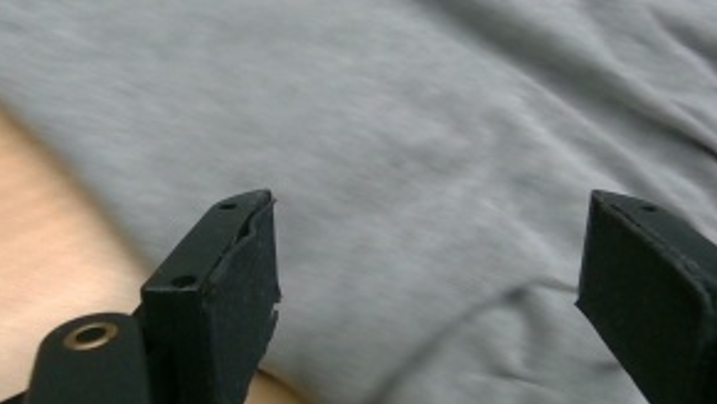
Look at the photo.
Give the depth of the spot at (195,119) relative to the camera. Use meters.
About 0.172 m
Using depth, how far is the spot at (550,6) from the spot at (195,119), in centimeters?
About 15.1 cm
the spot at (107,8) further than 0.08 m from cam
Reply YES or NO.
YES
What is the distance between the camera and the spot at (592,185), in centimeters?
About 18.7 cm
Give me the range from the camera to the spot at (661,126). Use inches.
About 8.2 in
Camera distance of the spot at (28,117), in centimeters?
About 16.2 cm
